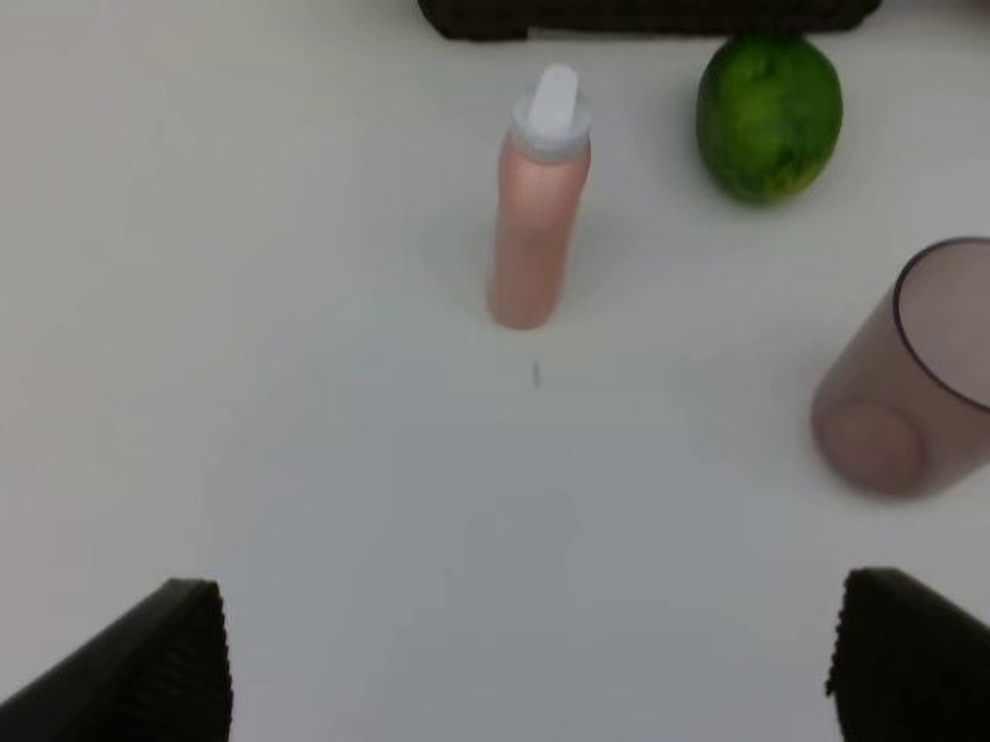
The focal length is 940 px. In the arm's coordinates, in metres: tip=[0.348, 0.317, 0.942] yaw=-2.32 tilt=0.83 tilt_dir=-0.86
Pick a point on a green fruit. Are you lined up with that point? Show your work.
Green fruit: pixel (771, 91)
Where the gripper would land if it went straight down: (432, 729)
Error right in the picture ≈ 0.132 m
Error up in the picture ≈ 0.244 m
Picture right, in the arm's axes = (cos(yaw), sin(yaw)) = (cos(-2.32), sin(-2.32)) = (-0.681, -0.732)
Picture up, in the arm's axes = (-sin(yaw), cos(yaw)) = (0.732, -0.681)
Move = error right × picture right + error up × picture up = 0.132 × (-0.681, -0.732) + 0.244 × (0.732, -0.681) = (0.089, -0.263) m
Target = tip + move = (0.348, 0.317) + (0.089, -0.263) = (0.437, 0.054) m
Distance to move = √(0.089² + (-0.263)²) = 0.278 m
Lined up (within 0.02 m)? 0.278 ≥ 0.02, so no
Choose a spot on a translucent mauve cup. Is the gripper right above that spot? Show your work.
Translucent mauve cup: pixel (902, 402)
Where the gripper would land if it went straight down: (432, 729)
Error right in the picture ≈ 0.145 m
Error up in the picture ≈ 0.092 m
Picture right, in the arm's axes = (cos(yaw), sin(yaw)) = (cos(-2.32), sin(-2.32)) = (-0.681, -0.732)
Picture up, in the arm's axes = (-sin(yaw), cos(yaw)) = (0.732, -0.681)
Move = error right × picture right + error up × picture up = 0.145 × (-0.681, -0.732) + 0.092 × (0.732, -0.681) = (-0.031, -0.169) m
Target = tip + move = (0.348, 0.317) + (-0.031, -0.169) = (0.317, 0.148) m
Distance to move = √((-0.031)² + (-0.169)²) = 0.172 m
Lined up (within 0.02 m)? 0.172 ≥ 0.02, so no
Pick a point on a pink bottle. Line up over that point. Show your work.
Pink bottle: pixel (545, 166)
Where the gripper would land if it went straight down: (432, 729)
Error right in the picture ≈ 0.030 m
Error up in the picture ≈ 0.171 m
Picture right, in the arm's axes = (cos(yaw), sin(yaw)) = (cos(-2.32), sin(-2.32)) = (-0.681, -0.732)
Picture up, in the arm's axes = (-sin(yaw), cos(yaw)) = (0.732, -0.681)
Move = error right × picture right + error up × picture up = 0.030 × (-0.681, -0.732) + 0.171 × (0.732, -0.681) = (0.105, -0.138) m
Target = tip + move = (0.348, 0.317) + (0.105, -0.138) = (0.453, 0.179) m
Distance to move = √(0.105² + (-0.138)²) = 0.173 m
Already lined up (within 0.02 m)? 0.173 ≥ 0.02, so no
